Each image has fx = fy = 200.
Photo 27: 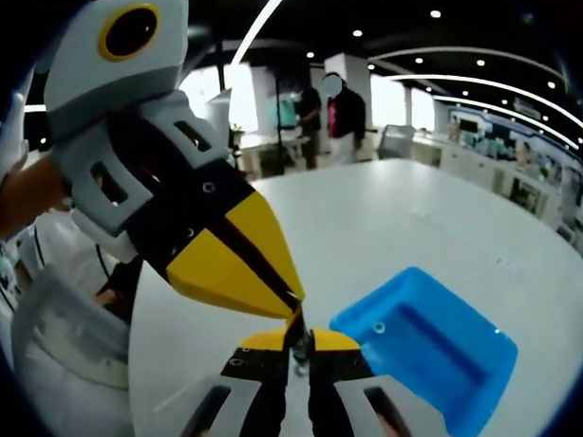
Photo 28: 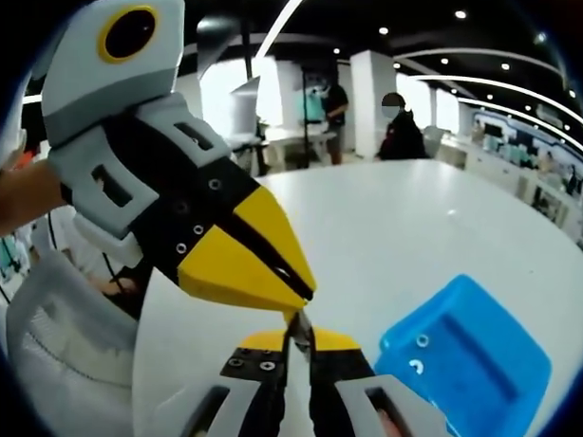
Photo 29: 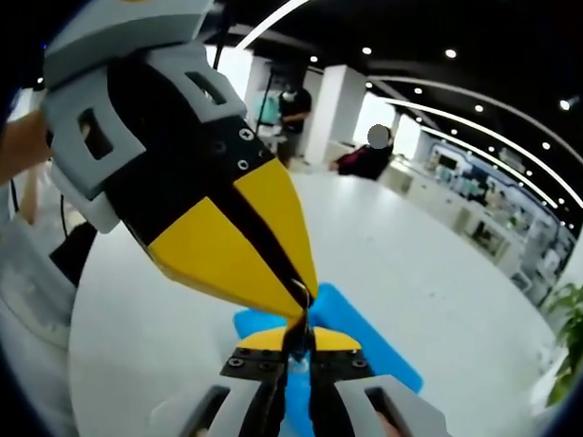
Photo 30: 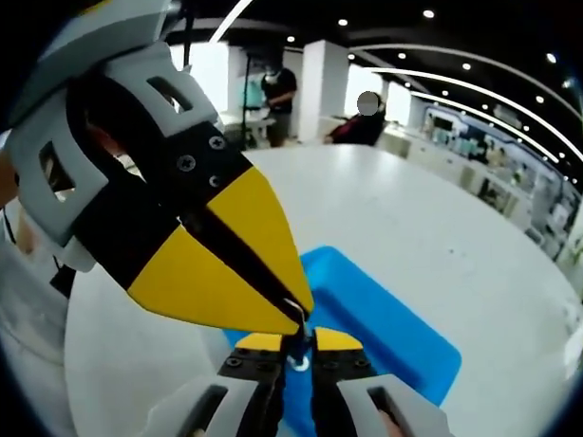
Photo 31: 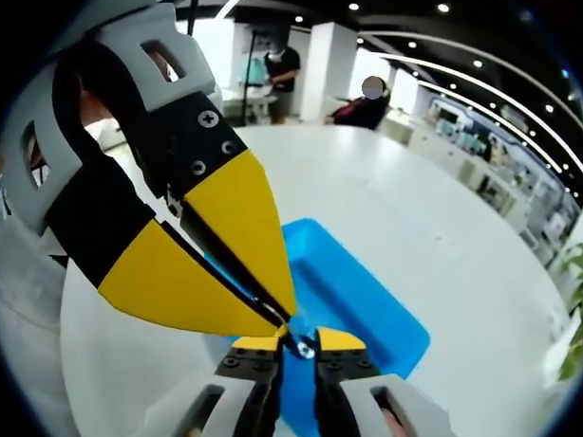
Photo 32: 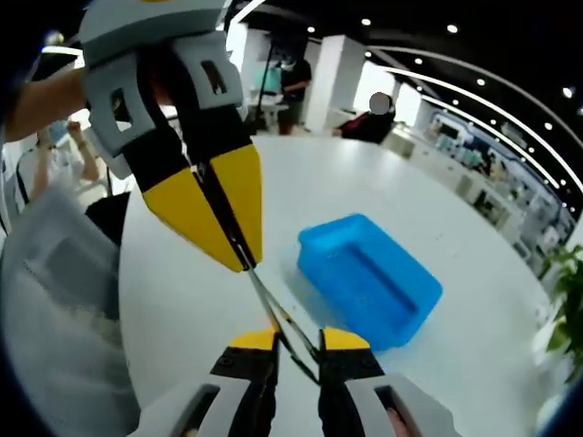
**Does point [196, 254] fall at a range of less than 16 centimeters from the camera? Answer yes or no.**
No.

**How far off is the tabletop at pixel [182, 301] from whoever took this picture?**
It's 19.3 centimeters away.

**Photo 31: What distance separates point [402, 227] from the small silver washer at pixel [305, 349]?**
I get 31.2 centimeters.

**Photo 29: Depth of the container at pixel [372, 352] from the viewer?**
It's 17.2 centimeters away.

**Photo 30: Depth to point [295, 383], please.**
Close to 12.8 centimeters.

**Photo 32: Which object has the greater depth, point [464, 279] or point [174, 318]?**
Looks like point [464, 279].

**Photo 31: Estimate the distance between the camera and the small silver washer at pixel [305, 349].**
Close to 9.1 centimeters.

